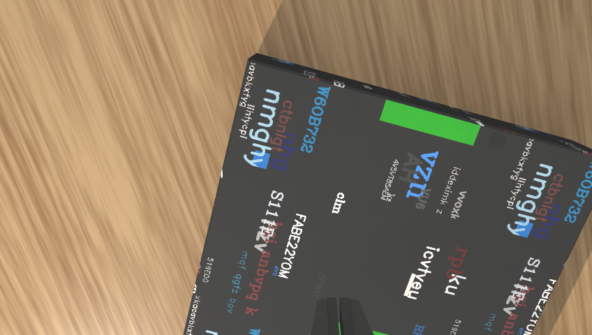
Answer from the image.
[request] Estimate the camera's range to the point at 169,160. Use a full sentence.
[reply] The range from the camera to the point at 169,160 is 19.3 cm.
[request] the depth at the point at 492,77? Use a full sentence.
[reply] Along the camera's viewing axis, the point at 492,77 is 18.1 cm out.
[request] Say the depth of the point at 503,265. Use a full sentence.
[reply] In camera coordinates, the point at 503,265 has a depth of 17.1 cm.
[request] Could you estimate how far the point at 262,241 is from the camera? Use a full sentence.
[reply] The distance between the lens and the point at 262,241 is 17.0 cm.
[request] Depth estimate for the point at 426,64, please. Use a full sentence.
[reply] From where the picture was taken, the point at 426,64 is about 18.0 cm away.
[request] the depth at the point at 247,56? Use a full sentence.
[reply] Seen from the camera, the point at 247,56 lies at a depth of 18.0 cm.
